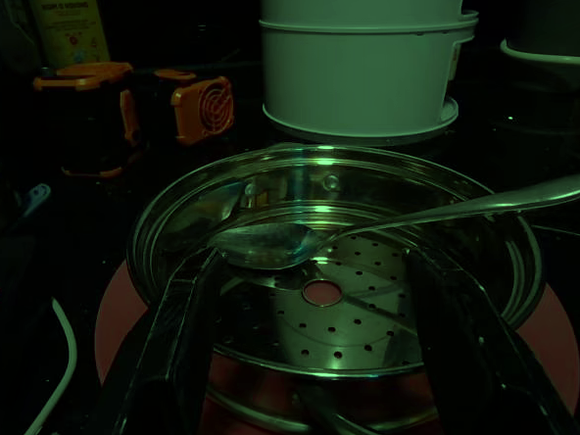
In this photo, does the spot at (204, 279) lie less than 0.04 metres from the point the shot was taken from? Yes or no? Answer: No
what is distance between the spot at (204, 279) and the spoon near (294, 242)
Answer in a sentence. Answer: Measured in 3D, the distance from the spot at (204, 279) to the spoon near (294, 242) is 0.136 metres.
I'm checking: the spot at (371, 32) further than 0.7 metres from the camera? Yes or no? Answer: No
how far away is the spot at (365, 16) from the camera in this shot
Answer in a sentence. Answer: Along the camera's viewing axis, the spot at (365, 16) is 0.345 metres out.
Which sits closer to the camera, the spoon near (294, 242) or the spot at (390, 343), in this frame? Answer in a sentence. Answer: Looking at the spoon near (294, 242) and the spot at (390, 343), what sits nearer the lens is the spot at (390, 343).
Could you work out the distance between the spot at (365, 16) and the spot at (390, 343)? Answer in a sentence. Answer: The spot at (365, 16) and the spot at (390, 343) sit about 0.287 metres from each other.
